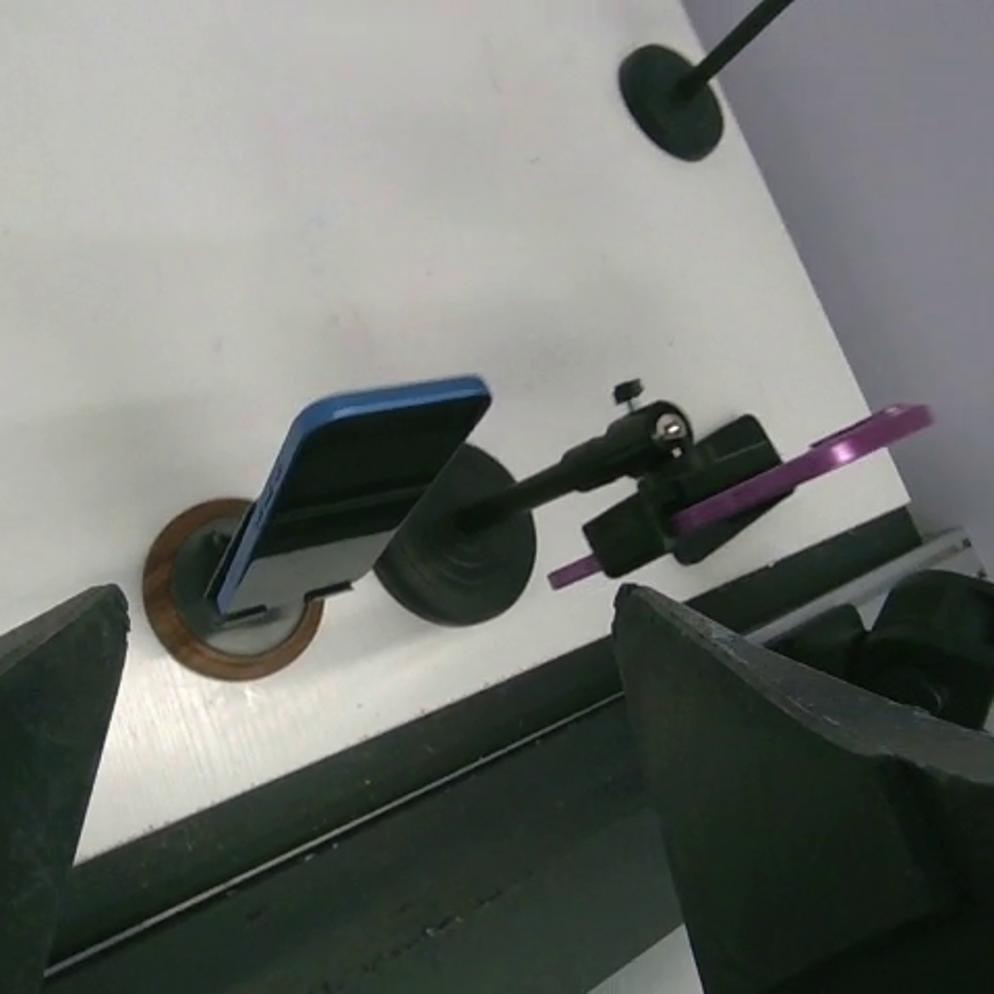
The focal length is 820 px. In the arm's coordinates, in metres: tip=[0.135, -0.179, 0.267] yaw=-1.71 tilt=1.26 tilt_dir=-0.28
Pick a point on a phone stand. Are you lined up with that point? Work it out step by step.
Phone stand: at (253, 647)
Spot straight below the gripper: (143, 723)
Gap right in the image ≈ 0.047 m
Gap up in the image ≈ 0.038 m
Image right, in the arm's axes = (cos(yaw), sin(yaw)) = (cos(-1.71), sin(-1.71)) = (-0.139, -0.990)
Image up, in the arm's axes = (-sin(yaw), cos(yaw)) = (0.990, -0.139)
Move = gap right × image right + gap up × image up = 0.047 × (-0.139, -0.990) + 0.038 × (0.990, -0.139) = (0.031, -0.052) m
New position = tip + move = (0.135, -0.179) + (0.031, -0.052) = (0.166, -0.231) m
Distance to move = √(0.031² + (-0.052)²) = 0.061 m
Lined up (within 0.02 m)? 0.061 ≥ 0.02, so no
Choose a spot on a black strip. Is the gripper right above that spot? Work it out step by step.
Black strip: at (220, 843)
Spot straight below the gripper: (143, 723)
Gap right in the image ≈ 0.040 m
Gap up in the image ≈ -0.052 m
Image right, in the arm's axes = (cos(yaw), sin(yaw)) = (cos(-1.71), sin(-1.71)) = (-0.139, -0.990)
Image up, in the arm's axes = (-sin(yaw), cos(yaw)) = (0.990, -0.139)
Move = gap right × image right + gap up × image up = 0.040 × (-0.139, -0.990) + (-0.052) × (0.990, -0.139) = (-0.057, -0.032) m
New position = tip + move = (0.135, -0.179) + (-0.057, -0.032) = (0.078, -0.211) m
Distance to move = √((-0.057)² + (-0.032)²) = 0.065 m
Lined up (within 0.02 m)? 0.065 ≥ 0.02, so no
